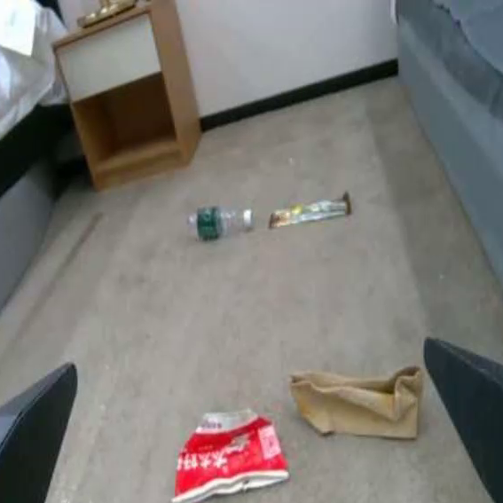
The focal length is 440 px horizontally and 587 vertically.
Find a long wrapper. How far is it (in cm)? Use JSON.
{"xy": [311, 209], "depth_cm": 112.7}
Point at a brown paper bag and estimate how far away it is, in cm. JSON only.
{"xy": [359, 403], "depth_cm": 61.0}
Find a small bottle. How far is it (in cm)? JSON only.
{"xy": [218, 222], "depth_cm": 116.3}
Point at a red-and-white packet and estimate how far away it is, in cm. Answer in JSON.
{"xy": [231, 453], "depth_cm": 64.1}
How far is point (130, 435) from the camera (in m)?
0.76
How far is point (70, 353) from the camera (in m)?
0.99
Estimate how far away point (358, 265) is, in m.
0.91
